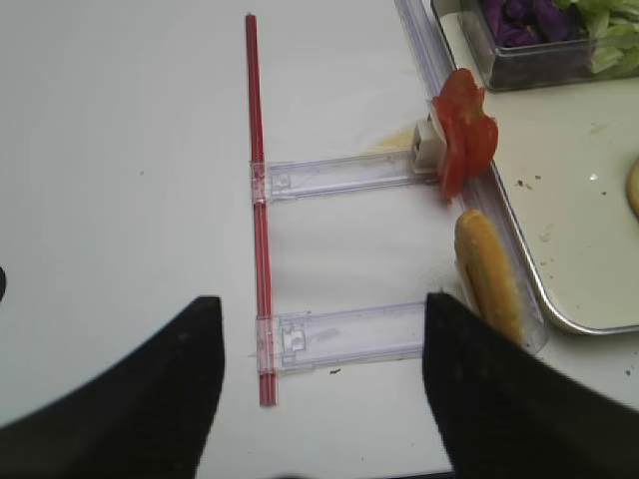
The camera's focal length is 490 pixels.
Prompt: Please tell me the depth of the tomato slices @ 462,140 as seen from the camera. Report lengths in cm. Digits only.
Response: 35.9

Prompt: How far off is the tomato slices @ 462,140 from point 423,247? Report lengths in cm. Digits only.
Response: 8.4

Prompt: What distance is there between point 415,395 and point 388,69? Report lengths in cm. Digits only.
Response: 30.3

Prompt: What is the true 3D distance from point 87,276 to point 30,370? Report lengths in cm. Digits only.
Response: 7.2

